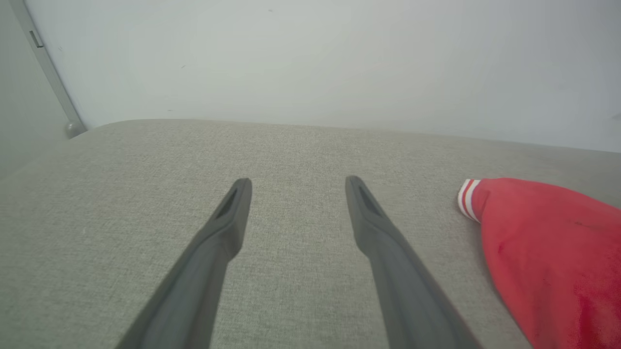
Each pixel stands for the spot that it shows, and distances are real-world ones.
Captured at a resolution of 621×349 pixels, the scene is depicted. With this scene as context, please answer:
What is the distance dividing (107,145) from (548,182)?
0.59 metres

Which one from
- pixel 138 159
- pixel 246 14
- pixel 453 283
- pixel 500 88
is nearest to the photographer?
pixel 453 283

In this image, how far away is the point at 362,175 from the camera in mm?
277

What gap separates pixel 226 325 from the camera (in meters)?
0.15

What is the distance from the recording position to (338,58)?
51.6 centimetres

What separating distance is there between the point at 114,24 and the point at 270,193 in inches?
22.74

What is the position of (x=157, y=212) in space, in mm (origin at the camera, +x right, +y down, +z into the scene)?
(-142, 43, 219)

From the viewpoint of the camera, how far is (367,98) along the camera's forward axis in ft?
1.84

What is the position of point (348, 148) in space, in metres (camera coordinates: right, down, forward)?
(0.055, -0.026, 0.338)

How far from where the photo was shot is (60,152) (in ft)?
1.03

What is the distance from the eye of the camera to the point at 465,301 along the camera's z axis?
0.538 feet

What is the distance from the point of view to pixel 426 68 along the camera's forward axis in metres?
0.52

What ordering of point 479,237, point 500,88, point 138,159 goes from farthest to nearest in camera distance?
point 500,88
point 138,159
point 479,237

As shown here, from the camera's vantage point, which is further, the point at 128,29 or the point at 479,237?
the point at 128,29

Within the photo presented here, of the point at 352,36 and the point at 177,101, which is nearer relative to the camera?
the point at 352,36

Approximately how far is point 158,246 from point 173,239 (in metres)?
0.01

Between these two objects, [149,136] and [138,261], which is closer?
[138,261]

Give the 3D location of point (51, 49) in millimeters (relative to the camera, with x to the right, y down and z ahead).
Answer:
(-629, -284, 535)

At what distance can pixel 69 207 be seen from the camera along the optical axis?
0.22 metres

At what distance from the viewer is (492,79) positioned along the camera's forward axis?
1.699 ft

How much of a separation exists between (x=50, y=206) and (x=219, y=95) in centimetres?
41.8

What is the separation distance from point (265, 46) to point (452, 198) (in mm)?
464
